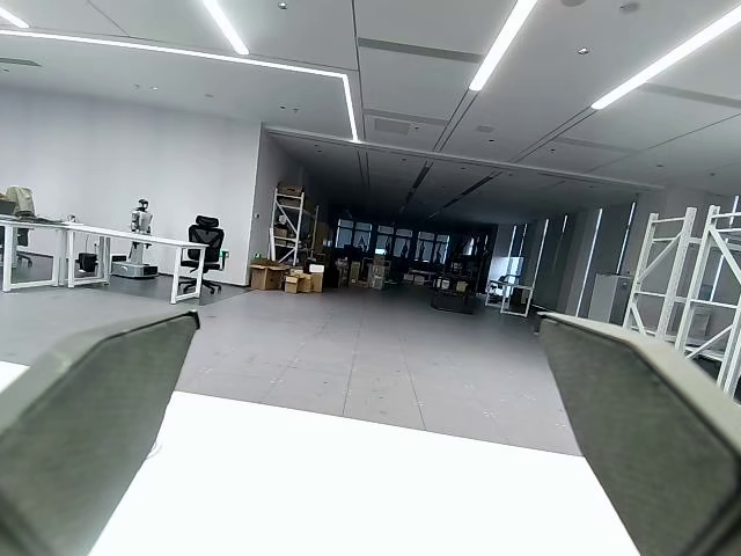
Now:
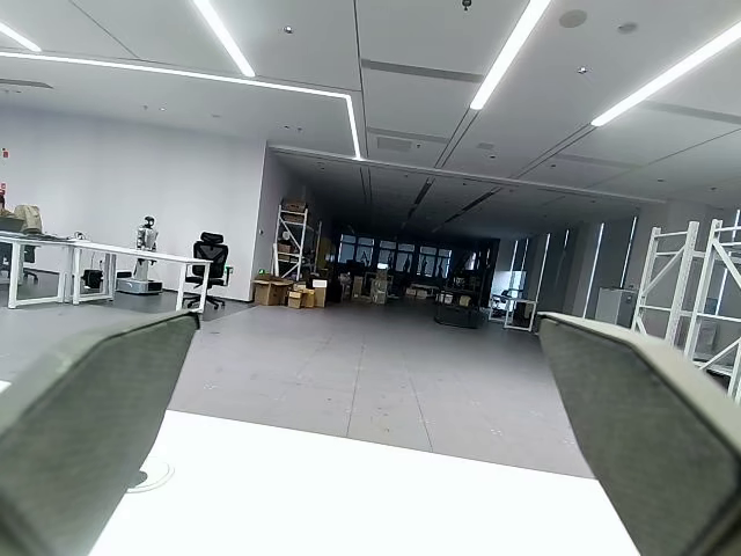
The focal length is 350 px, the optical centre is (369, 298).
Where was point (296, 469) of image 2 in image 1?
[285, 443]
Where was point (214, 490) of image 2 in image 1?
[204, 462]
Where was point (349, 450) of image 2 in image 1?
[337, 425]
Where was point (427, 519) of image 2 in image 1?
[410, 489]
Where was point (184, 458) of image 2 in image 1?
[175, 432]
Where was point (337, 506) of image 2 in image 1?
[323, 477]
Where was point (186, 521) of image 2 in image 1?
[176, 490]
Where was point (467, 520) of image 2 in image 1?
[448, 490]
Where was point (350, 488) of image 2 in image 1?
[336, 460]
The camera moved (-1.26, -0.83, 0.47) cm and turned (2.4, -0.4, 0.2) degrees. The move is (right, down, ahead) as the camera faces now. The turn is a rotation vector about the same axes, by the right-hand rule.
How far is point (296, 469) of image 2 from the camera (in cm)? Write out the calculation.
Match in image 1: (285, 443)
Lens distortion: small
Corrected for the turn = (285, 443) rotated by (-2.4, 0.4, -0.2) degrees = (287, 461)
Shift in x = 287 - 296 = -9 px, too small to triangulate
Depth ~ 40.5 cm
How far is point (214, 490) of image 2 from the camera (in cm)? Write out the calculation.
Match in image 1: (204, 462)
Lens distortion: small
Corrected for the turn = (204, 462) rotated by (-2.4, 0.4, -0.2) degrees = (204, 480)
Shift in x = 204 - 214 = -10 px
Pixels from centre = 204 - 369 = -165 px
Depth = (focal length * move right - pixels from centre * move ahead) / shift = (350 * (-1.26) - (-165) * 0.47) / (-10) = (-441 - (-77.55)) / (-10) = -363.45 / (-10) = 36.3 cm
